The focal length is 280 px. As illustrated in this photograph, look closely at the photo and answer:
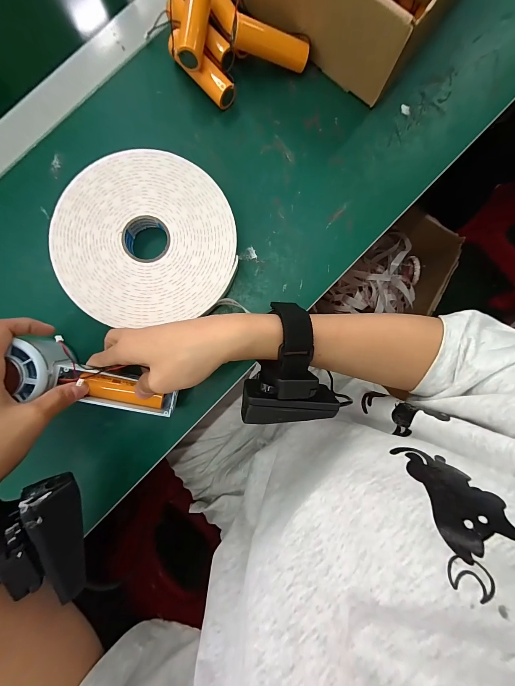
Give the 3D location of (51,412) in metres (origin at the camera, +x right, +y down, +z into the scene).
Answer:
(-0.145, 0.049, 0.194)

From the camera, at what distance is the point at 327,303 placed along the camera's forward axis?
0.763 metres

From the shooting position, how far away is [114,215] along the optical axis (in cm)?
25.1

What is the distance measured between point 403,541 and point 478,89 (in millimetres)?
429

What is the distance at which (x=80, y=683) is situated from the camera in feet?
0.634

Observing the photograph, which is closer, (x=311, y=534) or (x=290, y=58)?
(x=311, y=534)

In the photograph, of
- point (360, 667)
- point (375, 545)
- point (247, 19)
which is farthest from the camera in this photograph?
point (247, 19)

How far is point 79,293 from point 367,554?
11.47 inches

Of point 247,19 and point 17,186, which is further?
point 17,186

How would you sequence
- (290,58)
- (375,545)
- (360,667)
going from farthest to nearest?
(290,58) → (375,545) → (360,667)

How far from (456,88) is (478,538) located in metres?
0.405

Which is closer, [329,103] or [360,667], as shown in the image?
[360,667]

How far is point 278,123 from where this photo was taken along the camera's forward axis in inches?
10.97

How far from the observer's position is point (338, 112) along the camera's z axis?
0.925 ft

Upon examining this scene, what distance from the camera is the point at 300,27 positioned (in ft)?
0.845

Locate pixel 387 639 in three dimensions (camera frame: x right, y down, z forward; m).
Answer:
(0.060, 0.136, 0.127)

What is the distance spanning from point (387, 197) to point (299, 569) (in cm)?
32.9

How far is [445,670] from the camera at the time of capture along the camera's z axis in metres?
0.114

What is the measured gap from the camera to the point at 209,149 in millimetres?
275

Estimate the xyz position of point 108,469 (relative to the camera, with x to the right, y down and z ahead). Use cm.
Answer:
(-14.6, 12.4, 27.1)

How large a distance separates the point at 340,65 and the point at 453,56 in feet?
0.426

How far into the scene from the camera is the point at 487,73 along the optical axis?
0.292 metres

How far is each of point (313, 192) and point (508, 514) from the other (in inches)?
11.16
